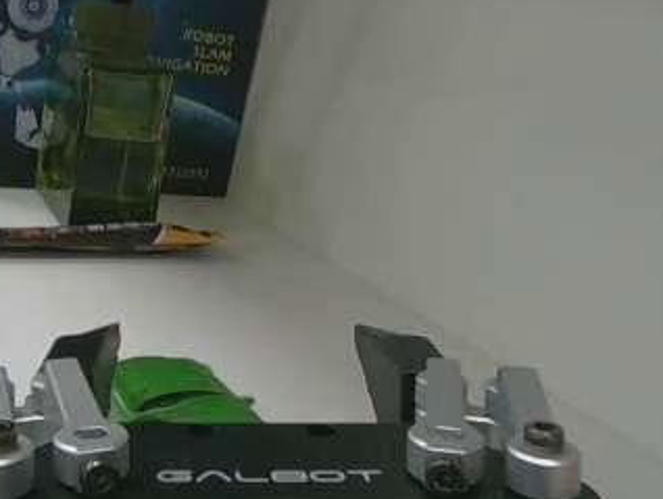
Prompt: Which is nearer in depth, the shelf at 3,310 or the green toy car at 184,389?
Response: the green toy car

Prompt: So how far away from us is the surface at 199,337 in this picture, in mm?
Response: around 319 mm

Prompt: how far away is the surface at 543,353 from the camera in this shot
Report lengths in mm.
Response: around 341 mm

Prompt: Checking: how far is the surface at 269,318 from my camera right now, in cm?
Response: around 35.2 cm

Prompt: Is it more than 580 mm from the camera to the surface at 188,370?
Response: no

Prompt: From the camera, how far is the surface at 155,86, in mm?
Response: around 389 mm

